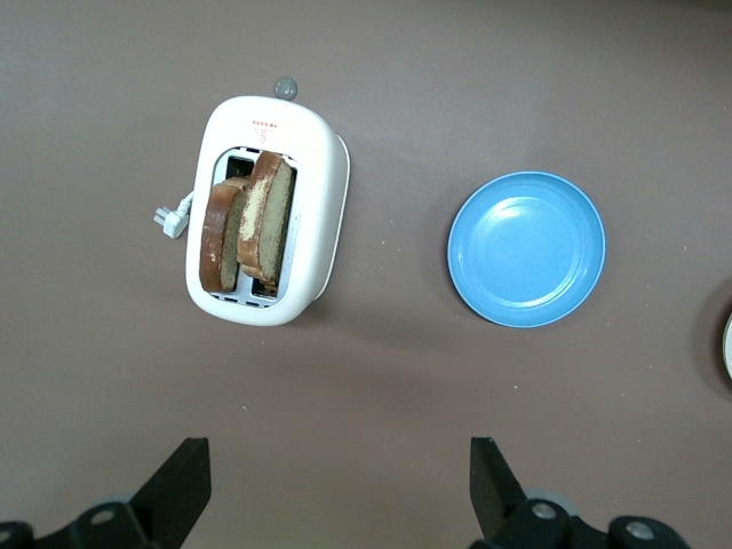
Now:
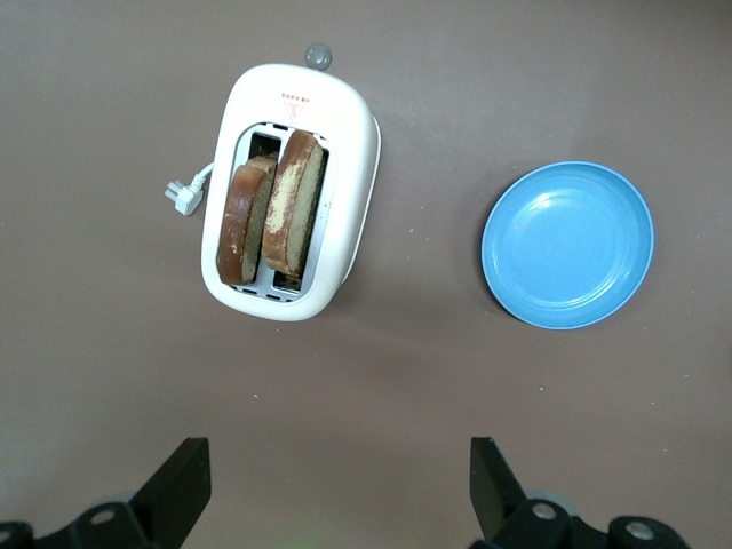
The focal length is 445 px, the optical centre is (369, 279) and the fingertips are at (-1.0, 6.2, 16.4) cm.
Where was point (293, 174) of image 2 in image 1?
[261, 188]
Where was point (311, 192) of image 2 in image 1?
[282, 206]
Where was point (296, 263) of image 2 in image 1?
[272, 271]
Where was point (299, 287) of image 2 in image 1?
[276, 294]
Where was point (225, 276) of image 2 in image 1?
[206, 283]
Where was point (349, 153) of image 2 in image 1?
[315, 171]
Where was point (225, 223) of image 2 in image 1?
[204, 235]
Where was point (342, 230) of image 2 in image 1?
[313, 240]
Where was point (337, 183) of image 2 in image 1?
[306, 197]
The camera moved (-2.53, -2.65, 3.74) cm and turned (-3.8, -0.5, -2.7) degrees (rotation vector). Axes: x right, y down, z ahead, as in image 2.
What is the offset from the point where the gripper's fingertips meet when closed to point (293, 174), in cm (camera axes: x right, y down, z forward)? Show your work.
Match in image 1: (261, 188)
Lens distortion: small
Corrected for the turn = (261, 188) rotated by (3.8, 0.5, 2.7) degrees = (269, 152)
Shift in x = 269 - 293 = -24 px
Pixels from centre = 269 - 369 = -100 px
Depth = (focal length * move right - pixels from centre * move ahead) / shift = (445 * (-2.53) - (-100) * 3.74) / (-24) = (-1125.85 - (-374)) / (-24) = -751.85 / (-24) = 31.3 cm
Right of the camera = (x - centre x) * depth / focal length = (293 - 369) * 31.3 / 445 = -5.3 cm
Down from the camera = (y - centre y) * depth / focal length = (174 - 279) * 31.3 / 445 = -7.4 cm
Offset = (right, down, depth) - fingertips = (-5.3, -7.4, 31.3) - (-1.0, 6.2, 16.4) = (-4.3, -13.6, 14.9) cm
Between the fingers? no
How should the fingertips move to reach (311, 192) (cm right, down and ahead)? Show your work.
Match in image 1: (282, 206)
Lens distortion: small
Corrected for the turn = (282, 206) rotated by (3.8, 0.5, 2.7) degrees = (289, 171)
Shift in x = 289 - 311 = -22 px
Pixels from centre = 289 - 369 = -80 px
Depth = (focal length * move right - pixels from centre * move ahead) / shift = (445 * (-2.53) - (-80) * 3.74) / (-22) = (-1125.85 - (-299.2)) / (-22) = -826.65 / (-22) = 37.6 cm
Right of the camera = (x - centre x) * depth / focal length = (311 - 369) * 37.6 / 445 = -4.9 cm
Down from the camera = (y - centre y) * depth / focal length = (192 - 279) * 37.6 / 445 = -7.4 cm
Offset = (right, down, depth) - fingertips = (-4.9, -7.4, 37.6) - (-1.0, 6.2, 16.4) = (-3.9, -13.6, 21.2) cm
Between the fingers? no
